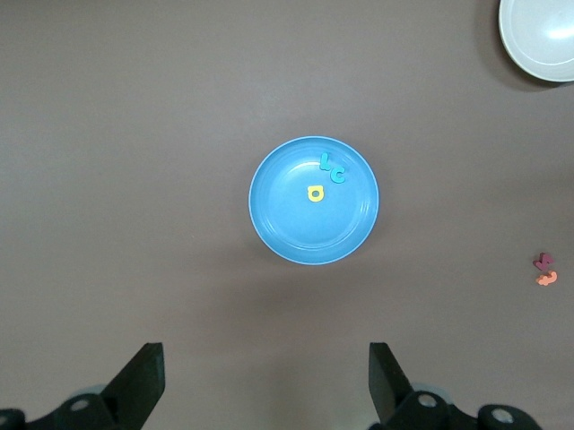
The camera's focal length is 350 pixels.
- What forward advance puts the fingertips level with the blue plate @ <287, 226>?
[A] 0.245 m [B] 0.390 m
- B
